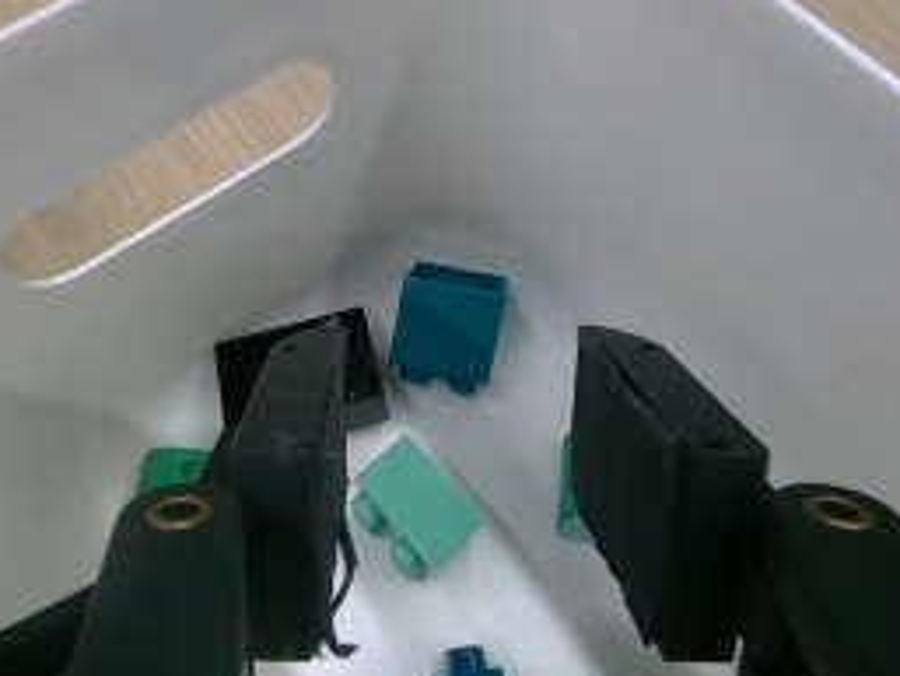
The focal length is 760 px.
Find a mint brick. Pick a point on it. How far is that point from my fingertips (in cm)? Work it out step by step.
Where the fingertips would meet: pixel (454, 380), depth ≈ 11.2 cm
Mint brick: pixel (418, 506), depth ≈ 21.2 cm
Forward = object depth - fingertip depth = 21.2 - 11.2 = 10.0 cm
Right of the fingertips ≈ -0.2 cm
Down from the fingertips ≈ 4.1 cm
Straight-line distance = √(forward² + right² + down²) = √(10.0² + (-0.2)² + 4.1²) = 10.8 cm
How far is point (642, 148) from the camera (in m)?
0.167
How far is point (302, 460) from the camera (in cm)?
7.3
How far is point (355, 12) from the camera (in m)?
0.163
